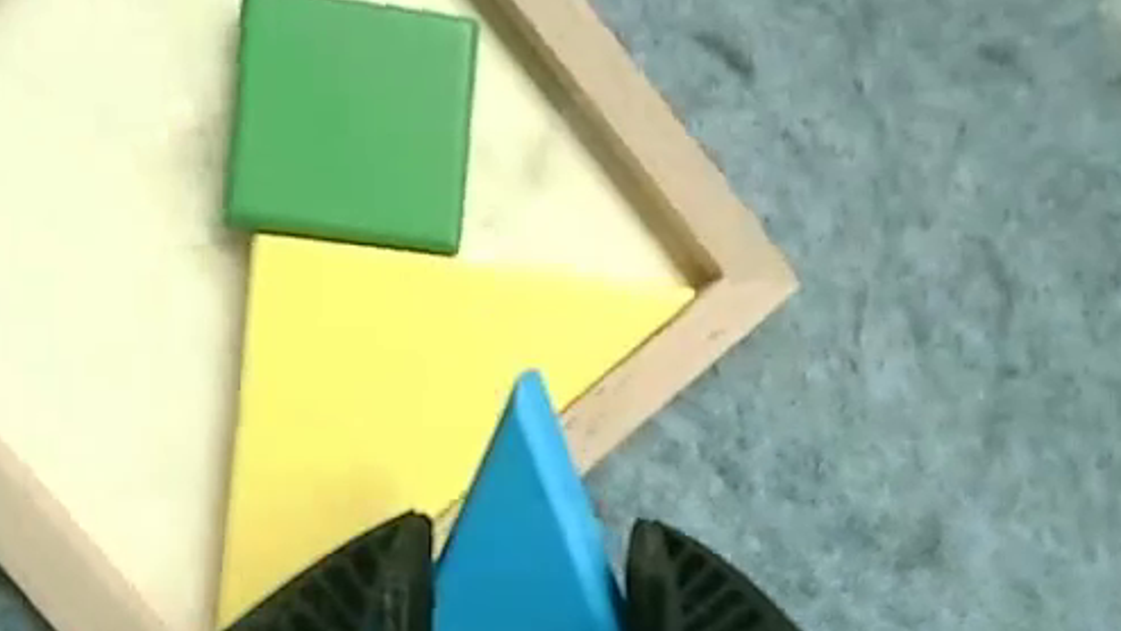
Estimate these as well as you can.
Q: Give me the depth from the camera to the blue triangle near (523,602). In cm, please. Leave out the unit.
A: 12
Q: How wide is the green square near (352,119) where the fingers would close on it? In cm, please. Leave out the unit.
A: 3
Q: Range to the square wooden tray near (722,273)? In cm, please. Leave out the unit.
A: 16
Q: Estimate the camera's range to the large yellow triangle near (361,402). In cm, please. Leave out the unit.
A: 15
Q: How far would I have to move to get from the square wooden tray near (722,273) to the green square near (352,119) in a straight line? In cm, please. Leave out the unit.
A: 6
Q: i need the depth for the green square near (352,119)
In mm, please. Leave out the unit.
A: 152
